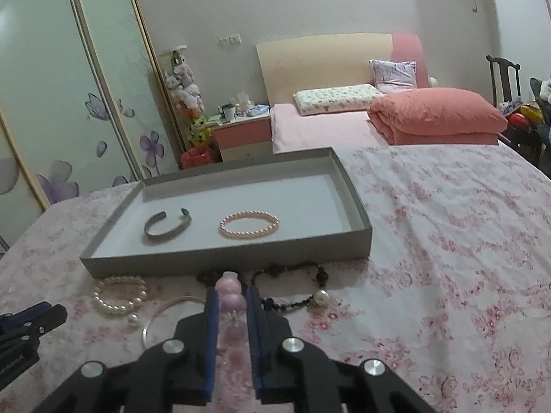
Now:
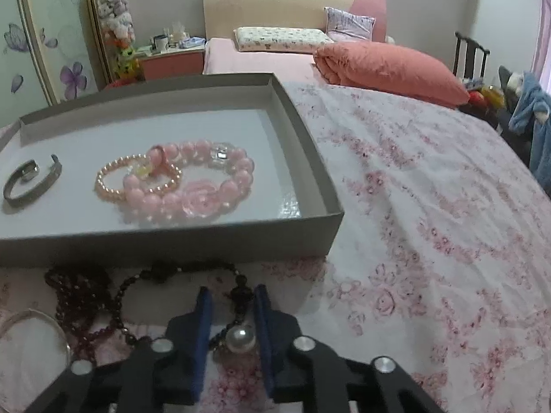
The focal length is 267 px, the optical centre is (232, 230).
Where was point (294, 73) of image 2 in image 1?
[353, 132]
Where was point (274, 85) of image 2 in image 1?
[332, 156]
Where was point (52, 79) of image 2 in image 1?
[133, 146]
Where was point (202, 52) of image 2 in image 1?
[268, 119]
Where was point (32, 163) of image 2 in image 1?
[163, 213]
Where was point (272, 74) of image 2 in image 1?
[330, 148]
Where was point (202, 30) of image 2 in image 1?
[264, 97]
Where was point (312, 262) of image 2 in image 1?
[360, 261]
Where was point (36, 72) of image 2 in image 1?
[118, 139]
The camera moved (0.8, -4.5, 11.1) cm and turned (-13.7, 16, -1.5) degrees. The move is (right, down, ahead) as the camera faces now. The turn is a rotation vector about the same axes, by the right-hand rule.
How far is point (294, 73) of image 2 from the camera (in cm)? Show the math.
In image 1: (353, 132)
Lens distortion: too large to triangulate
Estimated depth ≈ 114.0 cm
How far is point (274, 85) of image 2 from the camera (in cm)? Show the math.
In image 1: (332, 156)
Lens distortion: too large to triangulate
Estimated depth ≈ 24.3 cm
